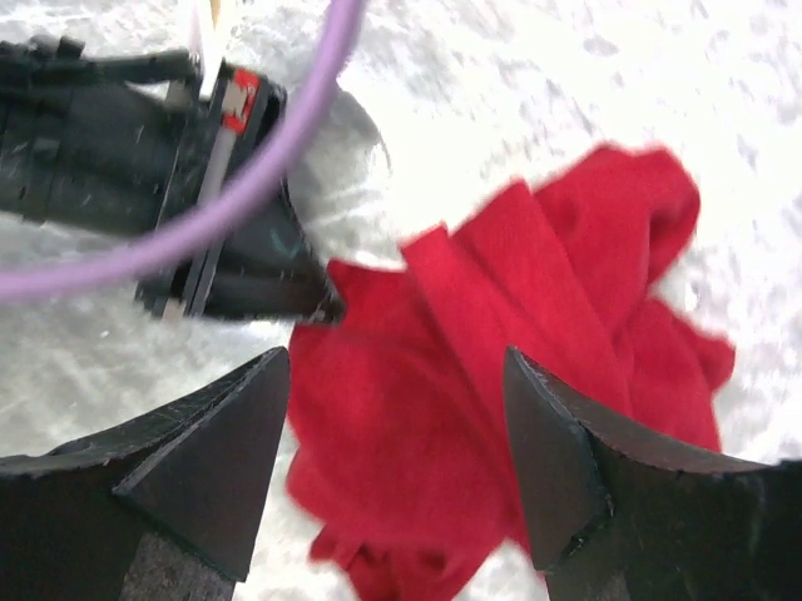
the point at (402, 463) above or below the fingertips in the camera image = below
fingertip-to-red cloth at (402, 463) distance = 67 millimetres
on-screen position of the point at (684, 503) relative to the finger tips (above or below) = below
